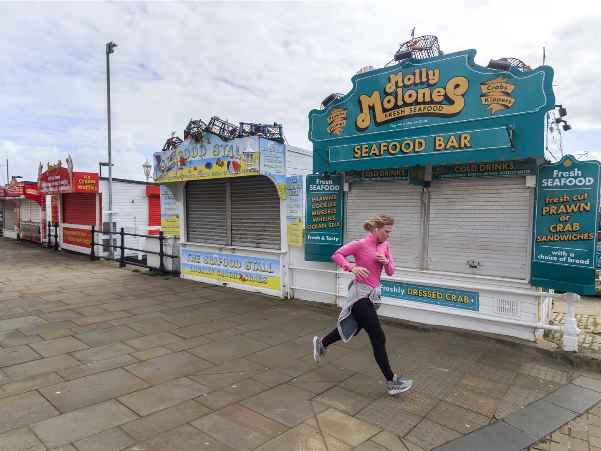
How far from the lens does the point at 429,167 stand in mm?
6191

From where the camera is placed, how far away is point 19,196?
20.8 meters

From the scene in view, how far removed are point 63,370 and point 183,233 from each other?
604cm

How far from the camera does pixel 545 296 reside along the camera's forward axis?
491cm

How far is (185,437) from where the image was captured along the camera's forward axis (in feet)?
10.8

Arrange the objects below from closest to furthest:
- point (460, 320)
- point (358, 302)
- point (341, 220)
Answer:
1. point (358, 302)
2. point (460, 320)
3. point (341, 220)

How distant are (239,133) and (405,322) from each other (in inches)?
201

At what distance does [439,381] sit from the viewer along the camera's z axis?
439 centimetres

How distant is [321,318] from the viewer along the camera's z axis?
6897 millimetres

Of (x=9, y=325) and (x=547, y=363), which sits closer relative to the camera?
(x=547, y=363)

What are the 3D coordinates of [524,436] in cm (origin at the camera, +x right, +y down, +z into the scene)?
(191, 179, 330)

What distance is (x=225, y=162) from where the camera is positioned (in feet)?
27.6

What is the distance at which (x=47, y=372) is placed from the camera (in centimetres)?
458

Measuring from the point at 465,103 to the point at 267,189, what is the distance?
448cm

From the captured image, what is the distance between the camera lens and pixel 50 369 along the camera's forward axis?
4.66 metres

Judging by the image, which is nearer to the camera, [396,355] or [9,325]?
[396,355]

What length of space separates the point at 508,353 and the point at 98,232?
43.8ft

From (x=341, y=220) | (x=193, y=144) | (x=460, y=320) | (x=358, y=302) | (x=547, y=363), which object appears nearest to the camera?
(x=358, y=302)

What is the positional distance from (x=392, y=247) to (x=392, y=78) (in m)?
2.72

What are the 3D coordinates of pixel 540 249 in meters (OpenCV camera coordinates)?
(3.18, 0.32, 5.15)

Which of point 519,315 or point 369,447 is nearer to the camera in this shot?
point 369,447

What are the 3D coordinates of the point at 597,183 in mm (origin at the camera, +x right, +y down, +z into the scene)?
(3559, -509, 4640)

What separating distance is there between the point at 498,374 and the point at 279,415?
268 centimetres
